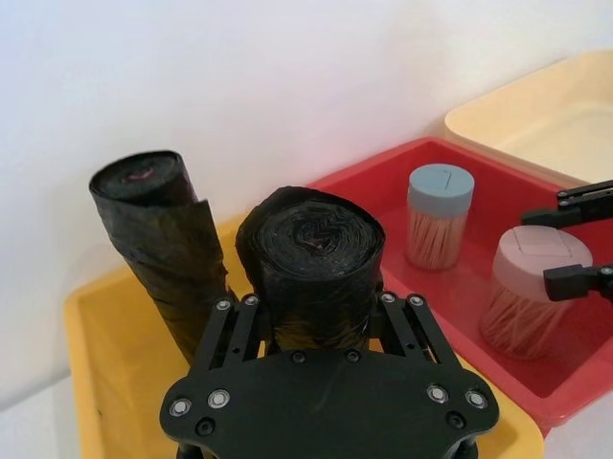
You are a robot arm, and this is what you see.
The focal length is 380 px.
[request] If you measured from the camera, how much farther would the garbage bag seen at (x=158, y=230) be than the black roll seen at (x=299, y=252) (cm)? Answer in JSON.
[reply] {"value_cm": 4.1}
[request] If you measured from the camera, how much farther would the spot at pixel (x=28, y=360) be than the spot at pixel (x=84, y=77) (cm)? Answer in JSON.
[reply] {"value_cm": 6.1}
[request] If you measured from the camera, how much farther would the spot at pixel (x=465, y=30) be than the spot at pixel (x=130, y=99) (cm)? Answer in JSON.
[reply] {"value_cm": 16.1}
[request] Tell me how far into the scene the spot at pixel (x=481, y=50) sits, measured from the camera. Use cm. Answer in JSON.
[reply] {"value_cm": 41.6}
[request] If you measured straight from the garbage bag seen at (x=158, y=230) to the black roll seen at (x=299, y=252) with a ruler, what would you get (cm)? Answer in JSON.
[reply] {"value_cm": 8.0}
